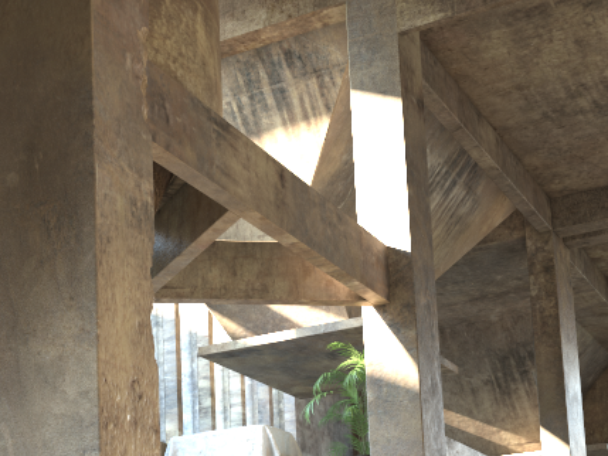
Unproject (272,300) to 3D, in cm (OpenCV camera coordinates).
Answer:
(-33, 77, 1350)

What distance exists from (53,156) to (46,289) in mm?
793

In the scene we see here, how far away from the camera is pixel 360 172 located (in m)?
14.5

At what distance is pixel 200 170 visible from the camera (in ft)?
33.9

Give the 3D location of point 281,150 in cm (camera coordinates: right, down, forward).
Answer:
(-30, -95, 1641)

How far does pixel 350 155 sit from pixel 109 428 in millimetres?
10346

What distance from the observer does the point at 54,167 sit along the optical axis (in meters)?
7.35

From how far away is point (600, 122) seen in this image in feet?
61.3

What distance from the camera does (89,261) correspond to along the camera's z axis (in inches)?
277

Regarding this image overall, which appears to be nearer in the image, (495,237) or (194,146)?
(194,146)

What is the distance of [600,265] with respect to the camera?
24.6 meters

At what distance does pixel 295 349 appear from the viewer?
17078 millimetres

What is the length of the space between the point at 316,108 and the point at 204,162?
580 centimetres

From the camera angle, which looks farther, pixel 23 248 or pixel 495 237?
pixel 495 237

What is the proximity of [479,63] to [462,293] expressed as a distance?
791cm

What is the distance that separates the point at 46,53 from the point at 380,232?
6.99 meters

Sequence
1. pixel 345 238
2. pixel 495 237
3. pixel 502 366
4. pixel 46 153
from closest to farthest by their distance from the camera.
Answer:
1. pixel 46 153
2. pixel 345 238
3. pixel 495 237
4. pixel 502 366

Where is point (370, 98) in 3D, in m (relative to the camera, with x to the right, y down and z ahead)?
(0.73, -1.41, 14.69)

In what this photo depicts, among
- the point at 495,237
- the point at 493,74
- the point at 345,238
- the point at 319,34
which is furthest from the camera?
the point at 495,237

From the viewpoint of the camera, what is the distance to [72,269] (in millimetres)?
7077

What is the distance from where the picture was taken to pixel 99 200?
23.6 ft

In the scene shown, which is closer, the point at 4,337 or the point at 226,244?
the point at 4,337

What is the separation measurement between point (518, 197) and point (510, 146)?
0.86 m
